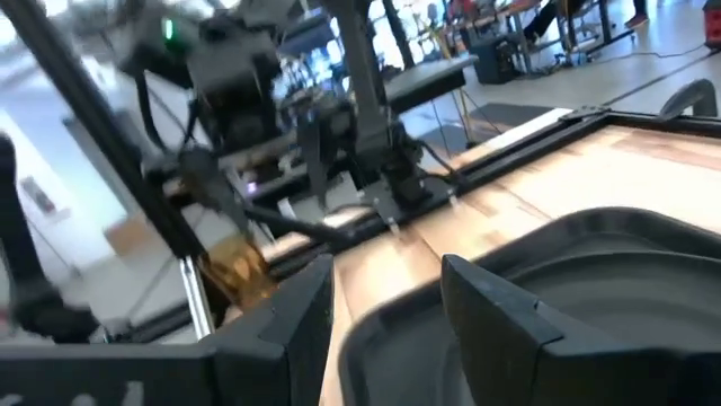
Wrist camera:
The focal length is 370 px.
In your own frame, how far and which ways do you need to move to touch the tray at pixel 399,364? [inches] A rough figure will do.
1 in to the right, 8 in down, 7 in forward
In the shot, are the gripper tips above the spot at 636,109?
no
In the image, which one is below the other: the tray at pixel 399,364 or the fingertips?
the tray at pixel 399,364
